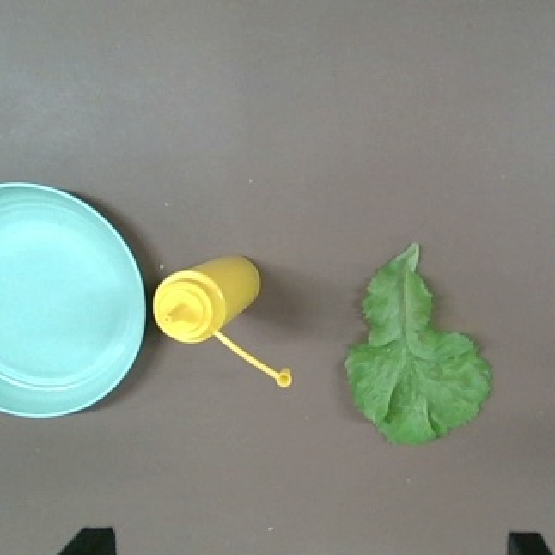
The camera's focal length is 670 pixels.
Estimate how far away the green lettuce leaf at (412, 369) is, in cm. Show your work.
True span ≈ 14.1 cm
Opposite edges: (367, 292), (449, 431)
Span in the image = sqrt((449 - 367)^2 + (431 - 292)^2) = 161 px
Depth = focal length * true span / span in the image = 670 * 14.1 / 161 = 58.7 cm
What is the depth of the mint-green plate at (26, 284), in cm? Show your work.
True span ≈ 19.7 cm
Opposite edges: (28, 184), (28, 416)
Span in the image = 416 - 184 = 232 px
Depth = focal length * true span / span in the image = 670 * 19.7 / 232 = 56.9 cm
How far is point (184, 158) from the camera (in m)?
0.549
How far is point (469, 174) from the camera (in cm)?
54.5
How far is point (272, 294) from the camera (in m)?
0.567
